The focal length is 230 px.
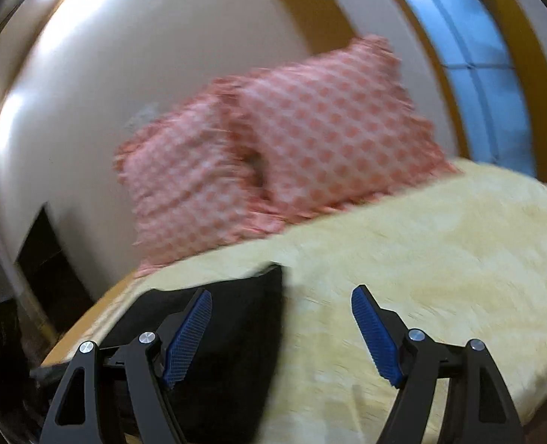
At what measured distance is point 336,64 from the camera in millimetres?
418

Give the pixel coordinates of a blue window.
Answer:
(480, 76)

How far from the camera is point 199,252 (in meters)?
0.588

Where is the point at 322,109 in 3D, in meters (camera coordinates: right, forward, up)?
(0.099, 0.433, 0.235)

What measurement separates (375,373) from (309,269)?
0.611ft

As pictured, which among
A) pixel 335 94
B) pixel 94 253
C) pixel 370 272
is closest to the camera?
pixel 370 272

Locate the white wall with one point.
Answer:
[114, 61]

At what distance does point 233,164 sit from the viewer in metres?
0.571

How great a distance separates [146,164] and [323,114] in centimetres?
51.3

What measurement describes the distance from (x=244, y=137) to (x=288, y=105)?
0.170 meters

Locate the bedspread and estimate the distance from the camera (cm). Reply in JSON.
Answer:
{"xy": [432, 267], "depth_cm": 20.5}

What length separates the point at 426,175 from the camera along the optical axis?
0.402m

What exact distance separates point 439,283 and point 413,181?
11.77 inches

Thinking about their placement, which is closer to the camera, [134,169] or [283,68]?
[283,68]

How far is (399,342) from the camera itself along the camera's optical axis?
66 millimetres

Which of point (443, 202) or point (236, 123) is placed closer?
point (443, 202)

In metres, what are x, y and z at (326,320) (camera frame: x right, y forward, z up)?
(0.052, 0.208, -0.095)

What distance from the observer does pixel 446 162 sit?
388 millimetres

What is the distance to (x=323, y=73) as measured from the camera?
1.402 feet

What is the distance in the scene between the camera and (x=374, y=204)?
414mm
